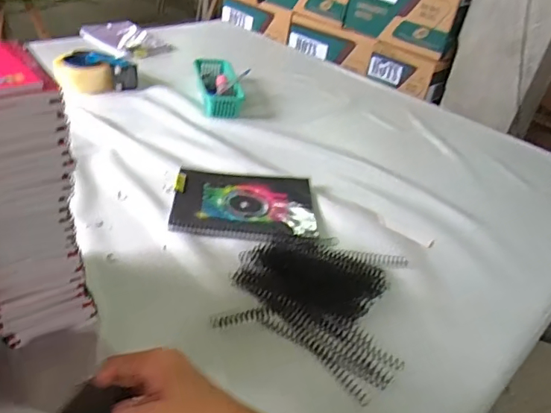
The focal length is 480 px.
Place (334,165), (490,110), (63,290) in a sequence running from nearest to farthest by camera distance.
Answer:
(63,290), (334,165), (490,110)

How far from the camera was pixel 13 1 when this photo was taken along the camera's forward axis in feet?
6.89

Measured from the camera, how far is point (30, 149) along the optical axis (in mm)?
375

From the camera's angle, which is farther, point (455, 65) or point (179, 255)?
point (455, 65)

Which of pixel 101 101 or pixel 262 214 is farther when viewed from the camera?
pixel 101 101

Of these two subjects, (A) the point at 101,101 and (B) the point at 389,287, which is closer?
(B) the point at 389,287

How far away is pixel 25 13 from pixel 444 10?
181.5 centimetres

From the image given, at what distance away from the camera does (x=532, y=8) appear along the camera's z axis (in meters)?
1.30

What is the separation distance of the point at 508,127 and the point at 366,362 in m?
1.16

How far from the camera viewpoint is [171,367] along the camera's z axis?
14.01 inches

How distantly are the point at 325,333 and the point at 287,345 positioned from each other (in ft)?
0.15

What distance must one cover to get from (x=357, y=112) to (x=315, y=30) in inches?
32.82

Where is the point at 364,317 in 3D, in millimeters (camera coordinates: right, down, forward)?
(103, 130, 571)

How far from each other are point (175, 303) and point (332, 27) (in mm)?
1480

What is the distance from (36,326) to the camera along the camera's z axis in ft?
1.56

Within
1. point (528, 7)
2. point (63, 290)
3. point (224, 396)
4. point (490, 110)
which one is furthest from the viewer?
point (490, 110)

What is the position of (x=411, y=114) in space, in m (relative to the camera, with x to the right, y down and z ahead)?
(0.285, -0.194, 1.043)

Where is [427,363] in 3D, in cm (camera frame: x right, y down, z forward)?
(16.2, 16.8, 53.1)

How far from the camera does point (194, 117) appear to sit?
94.5cm

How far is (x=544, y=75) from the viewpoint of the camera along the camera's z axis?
1.44m

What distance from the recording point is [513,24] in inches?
53.18

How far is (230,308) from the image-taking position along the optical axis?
21.98 inches

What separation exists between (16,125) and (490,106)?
141.3 cm
